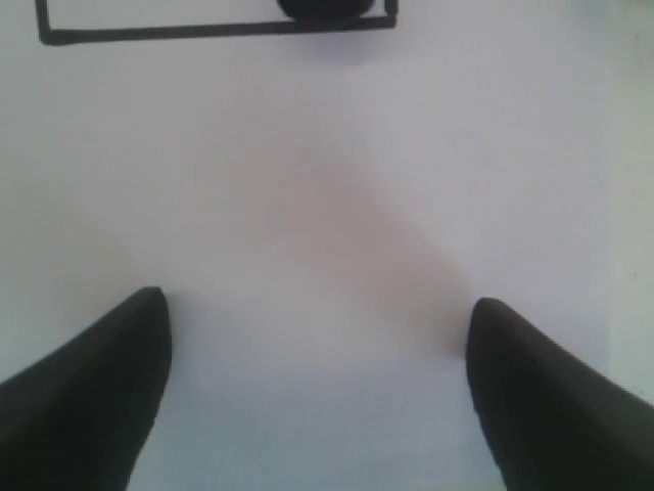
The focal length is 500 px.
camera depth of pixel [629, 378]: 13.0 cm
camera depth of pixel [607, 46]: 12.3 cm
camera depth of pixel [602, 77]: 12.3 cm
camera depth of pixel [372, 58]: 12.4 cm
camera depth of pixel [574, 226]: 12.9 cm
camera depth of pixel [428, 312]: 12.8 cm
